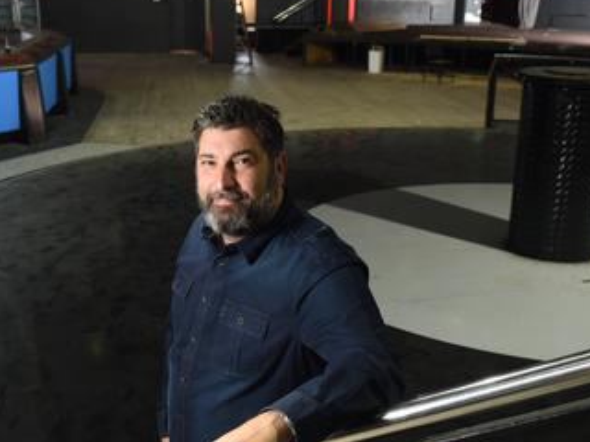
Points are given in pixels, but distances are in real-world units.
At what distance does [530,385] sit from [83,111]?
34.6 feet

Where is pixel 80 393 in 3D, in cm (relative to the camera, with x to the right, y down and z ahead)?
(-96, 77, 355)

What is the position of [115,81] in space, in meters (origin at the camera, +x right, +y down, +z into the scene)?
(-3.29, -2.55, 14.60)

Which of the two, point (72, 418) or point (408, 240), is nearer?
point (72, 418)

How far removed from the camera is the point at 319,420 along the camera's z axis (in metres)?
1.54

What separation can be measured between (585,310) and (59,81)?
27.9 ft

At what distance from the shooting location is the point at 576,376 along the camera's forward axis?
1604mm

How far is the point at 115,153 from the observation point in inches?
330

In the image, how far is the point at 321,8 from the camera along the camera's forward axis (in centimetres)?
1917

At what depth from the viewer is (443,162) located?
8.00 meters

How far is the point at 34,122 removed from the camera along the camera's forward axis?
30.3 ft

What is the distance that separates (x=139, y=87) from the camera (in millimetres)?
13928

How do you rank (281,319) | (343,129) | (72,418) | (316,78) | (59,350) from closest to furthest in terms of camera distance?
(281,319), (72,418), (59,350), (343,129), (316,78)

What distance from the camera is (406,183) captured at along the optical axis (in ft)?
23.6

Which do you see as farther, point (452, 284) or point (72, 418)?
point (452, 284)

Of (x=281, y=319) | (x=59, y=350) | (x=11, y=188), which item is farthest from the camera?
(x=11, y=188)

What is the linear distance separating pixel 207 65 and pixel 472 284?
1315cm

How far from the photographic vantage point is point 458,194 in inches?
269

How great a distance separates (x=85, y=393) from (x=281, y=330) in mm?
2137

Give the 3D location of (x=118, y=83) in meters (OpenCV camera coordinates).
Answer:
(-3.17, -2.47, 14.36)

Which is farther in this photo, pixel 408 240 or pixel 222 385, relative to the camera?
pixel 408 240

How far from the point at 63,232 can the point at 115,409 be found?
2.66 metres

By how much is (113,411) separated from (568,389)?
227 cm
